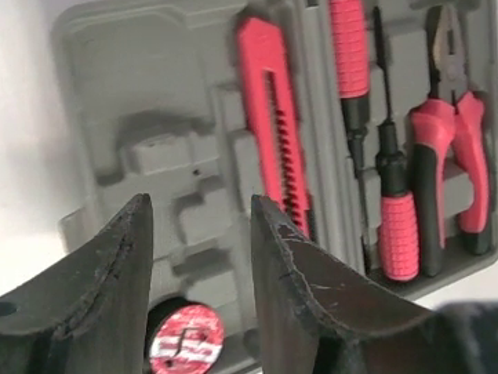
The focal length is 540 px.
1. Bucketing x into two bins where bin 0 is the right half, which does the part of the tool case at [146, 62] fall in, column 1 or column 0?
column 1
2. Would a small pan to the left move the tool case at [146, 62] closer to the edge of the picture?
no
